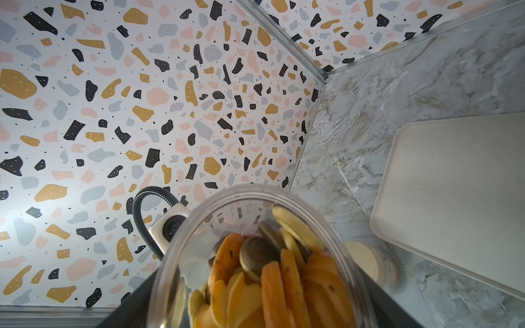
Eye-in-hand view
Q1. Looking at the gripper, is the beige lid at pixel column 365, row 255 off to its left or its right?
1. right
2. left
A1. 1

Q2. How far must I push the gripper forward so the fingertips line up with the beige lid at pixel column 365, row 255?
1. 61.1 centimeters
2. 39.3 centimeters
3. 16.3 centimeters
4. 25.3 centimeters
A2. 3

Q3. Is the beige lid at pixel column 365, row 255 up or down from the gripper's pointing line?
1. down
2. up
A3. 1

